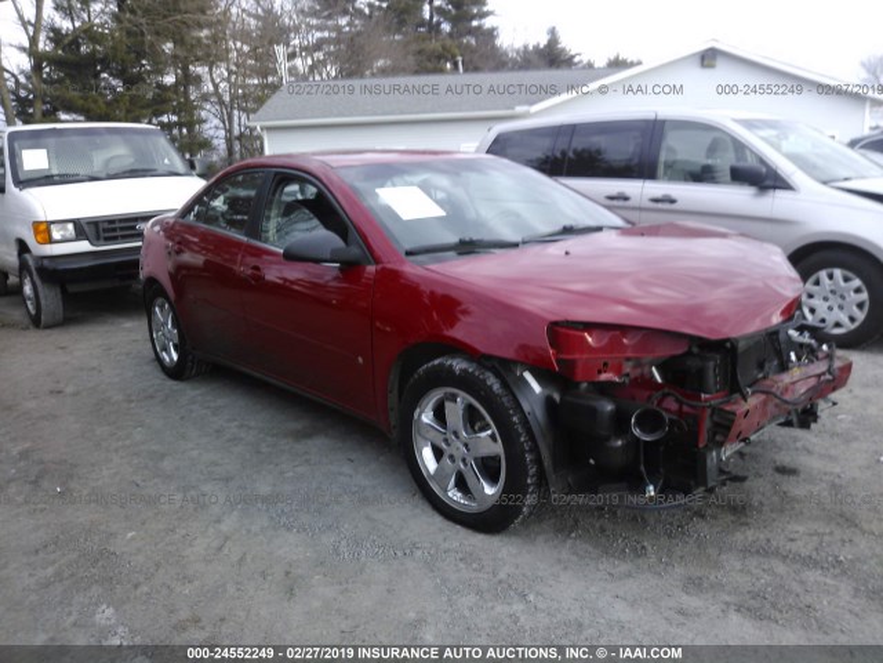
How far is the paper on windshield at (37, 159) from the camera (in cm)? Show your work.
Edge pixels: (21, 159), (48, 159)
Real size ≈ 27.8 cm
Size in pixels = 48 − 21 = 27 px
Focal length ≈ 780 px
Depth = focal length × real size / size in pixels = 780 × 27.8 / 27 = 803.1 cm
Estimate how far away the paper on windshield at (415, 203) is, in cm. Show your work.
Edge pixels: (375, 190), (446, 214)
Real size ≈ 37.7 cm
Size in pixels = √((446 − 375)² + (214 − 190)²) = 75 px
Depth = focal length × real size / size in pixels = 780 × 37.7 / 75 = 392.1 cm
